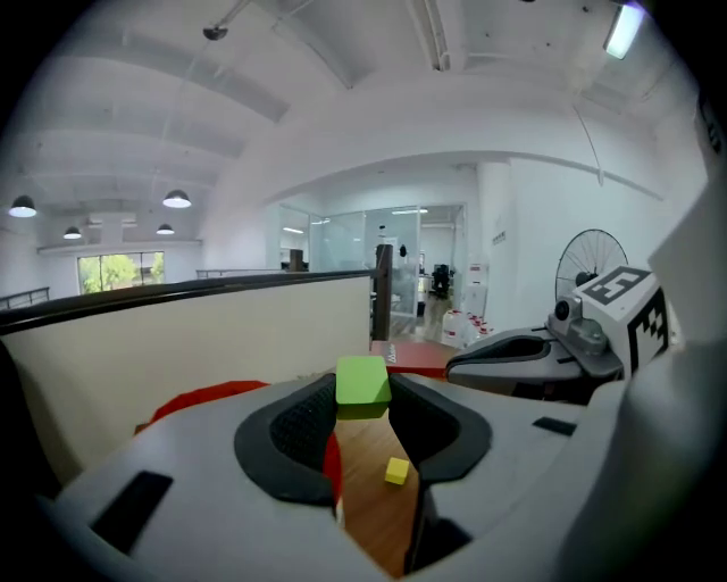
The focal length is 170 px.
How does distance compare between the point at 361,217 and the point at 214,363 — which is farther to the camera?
the point at 361,217

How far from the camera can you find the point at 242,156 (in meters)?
2.618

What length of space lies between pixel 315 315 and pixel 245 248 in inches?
131.98

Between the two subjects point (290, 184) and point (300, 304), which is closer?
point (300, 304)

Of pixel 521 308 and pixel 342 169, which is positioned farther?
pixel 342 169

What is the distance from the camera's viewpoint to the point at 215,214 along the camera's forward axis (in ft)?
11.156

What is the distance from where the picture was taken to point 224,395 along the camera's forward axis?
0.148m

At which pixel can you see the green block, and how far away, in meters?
(361, 384), 0.103 meters

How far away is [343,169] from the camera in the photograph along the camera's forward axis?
5.713ft

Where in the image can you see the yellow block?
(395, 471)

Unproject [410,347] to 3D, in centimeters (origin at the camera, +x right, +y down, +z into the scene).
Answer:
(17.0, 21.1, 59.8)

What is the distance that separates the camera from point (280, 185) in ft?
7.351

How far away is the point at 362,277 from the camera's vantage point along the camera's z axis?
1109mm

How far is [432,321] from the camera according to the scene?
3.405m

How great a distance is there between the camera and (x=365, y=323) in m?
1.171

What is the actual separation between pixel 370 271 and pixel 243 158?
385.9cm

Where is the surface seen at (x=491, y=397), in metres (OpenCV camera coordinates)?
(0.056, 0.048, 0.058)

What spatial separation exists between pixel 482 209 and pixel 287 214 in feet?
13.029

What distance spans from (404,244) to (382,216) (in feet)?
2.756
